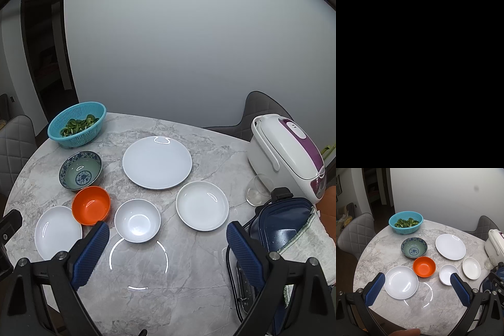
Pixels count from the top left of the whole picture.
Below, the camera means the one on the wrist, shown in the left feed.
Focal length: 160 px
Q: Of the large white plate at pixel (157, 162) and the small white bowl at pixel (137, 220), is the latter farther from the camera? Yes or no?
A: no
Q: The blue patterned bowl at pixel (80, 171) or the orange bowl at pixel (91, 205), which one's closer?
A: orange bowl
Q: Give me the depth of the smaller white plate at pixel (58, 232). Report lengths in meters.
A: 0.345
